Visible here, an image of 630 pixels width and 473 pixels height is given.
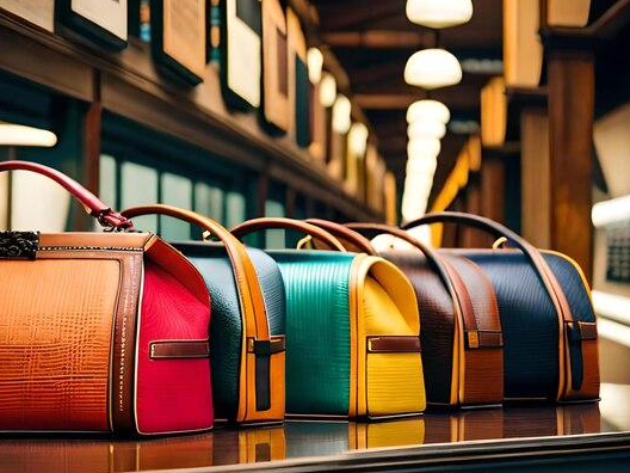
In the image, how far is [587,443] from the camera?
1504 mm

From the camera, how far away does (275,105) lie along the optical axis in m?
3.78

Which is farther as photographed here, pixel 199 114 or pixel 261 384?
pixel 199 114

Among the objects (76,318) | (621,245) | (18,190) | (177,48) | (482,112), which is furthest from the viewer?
(482,112)

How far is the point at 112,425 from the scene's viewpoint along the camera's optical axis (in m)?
1.38

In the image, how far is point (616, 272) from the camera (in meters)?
4.72

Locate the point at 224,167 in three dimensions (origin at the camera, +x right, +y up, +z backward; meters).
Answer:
(-0.30, 0.23, -3.52)

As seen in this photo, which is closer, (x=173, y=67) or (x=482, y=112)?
(x=173, y=67)

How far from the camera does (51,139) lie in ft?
7.31

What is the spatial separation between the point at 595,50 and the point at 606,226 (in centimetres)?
89

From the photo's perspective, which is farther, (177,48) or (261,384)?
(177,48)

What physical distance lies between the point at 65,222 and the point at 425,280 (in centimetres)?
80

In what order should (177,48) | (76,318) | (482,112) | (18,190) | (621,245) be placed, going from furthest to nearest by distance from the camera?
(482,112) → (621,245) → (177,48) → (18,190) → (76,318)

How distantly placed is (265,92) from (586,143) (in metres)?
1.53

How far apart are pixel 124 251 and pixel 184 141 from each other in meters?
1.66

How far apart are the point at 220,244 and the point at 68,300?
0.31m

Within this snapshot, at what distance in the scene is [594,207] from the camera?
5.17m

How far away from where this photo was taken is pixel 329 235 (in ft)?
6.15

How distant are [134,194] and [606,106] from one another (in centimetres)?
287

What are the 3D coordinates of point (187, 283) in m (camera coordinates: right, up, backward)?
(-0.18, -0.07, -1.50)

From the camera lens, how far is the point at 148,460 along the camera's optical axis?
3.99ft

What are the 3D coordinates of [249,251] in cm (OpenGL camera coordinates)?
(-11, -2, -170)

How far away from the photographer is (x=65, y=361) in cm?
136
